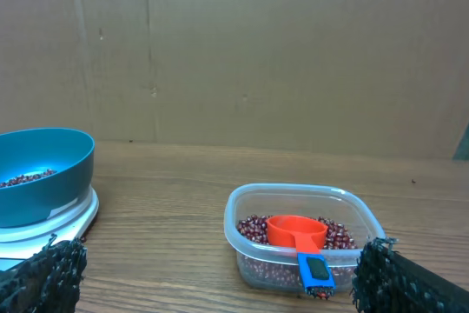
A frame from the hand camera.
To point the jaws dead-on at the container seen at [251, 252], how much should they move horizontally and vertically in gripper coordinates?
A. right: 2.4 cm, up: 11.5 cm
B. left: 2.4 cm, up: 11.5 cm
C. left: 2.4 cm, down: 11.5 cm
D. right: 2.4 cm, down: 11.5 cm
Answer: D.
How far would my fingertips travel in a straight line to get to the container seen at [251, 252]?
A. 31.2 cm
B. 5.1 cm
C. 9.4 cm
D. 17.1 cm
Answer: D.
